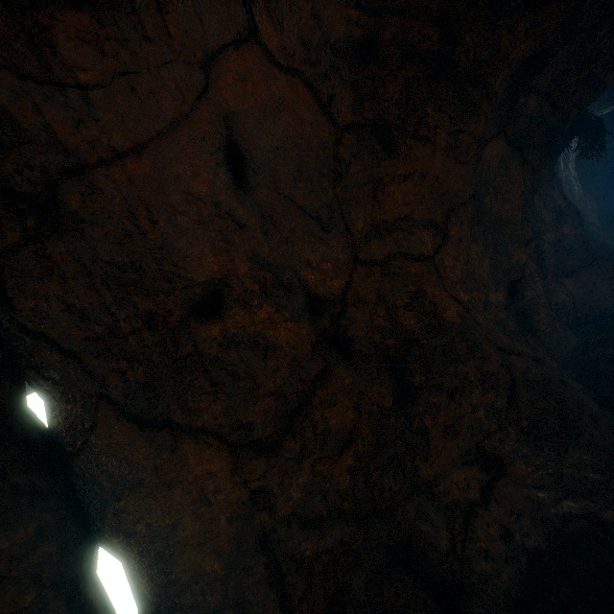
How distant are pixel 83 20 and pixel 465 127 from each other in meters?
3.39

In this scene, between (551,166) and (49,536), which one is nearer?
(49,536)

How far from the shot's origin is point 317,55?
2443 mm

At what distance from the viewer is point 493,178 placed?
4.89m

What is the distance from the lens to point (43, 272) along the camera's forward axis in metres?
1.66

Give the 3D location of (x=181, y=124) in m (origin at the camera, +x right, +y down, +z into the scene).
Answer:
(-0.78, -1.13, 1.91)

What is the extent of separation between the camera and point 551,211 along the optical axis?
300 inches

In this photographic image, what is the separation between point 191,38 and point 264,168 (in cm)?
87

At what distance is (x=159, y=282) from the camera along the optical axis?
1.93m

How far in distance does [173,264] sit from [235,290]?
1.50 feet

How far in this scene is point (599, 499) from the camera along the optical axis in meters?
2.82

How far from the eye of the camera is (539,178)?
579cm

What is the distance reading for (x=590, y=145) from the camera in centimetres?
668

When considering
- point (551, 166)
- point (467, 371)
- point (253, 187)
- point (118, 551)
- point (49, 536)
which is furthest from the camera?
point (551, 166)

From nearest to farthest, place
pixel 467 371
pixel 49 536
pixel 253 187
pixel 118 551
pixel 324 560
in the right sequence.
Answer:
pixel 49 536 < pixel 118 551 < pixel 324 560 < pixel 253 187 < pixel 467 371

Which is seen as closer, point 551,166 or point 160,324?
point 160,324

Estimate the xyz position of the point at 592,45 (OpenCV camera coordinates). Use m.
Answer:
(3.53, -3.23, 3.80)

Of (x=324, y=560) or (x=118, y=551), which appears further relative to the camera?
(x=324, y=560)

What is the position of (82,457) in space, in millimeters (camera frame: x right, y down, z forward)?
(-1358, 906, 1853)

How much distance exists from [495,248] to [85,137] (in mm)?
5795

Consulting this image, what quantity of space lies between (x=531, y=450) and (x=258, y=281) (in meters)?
3.15

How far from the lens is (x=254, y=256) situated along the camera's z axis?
96.1 inches

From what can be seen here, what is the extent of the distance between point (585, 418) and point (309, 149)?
12.7ft
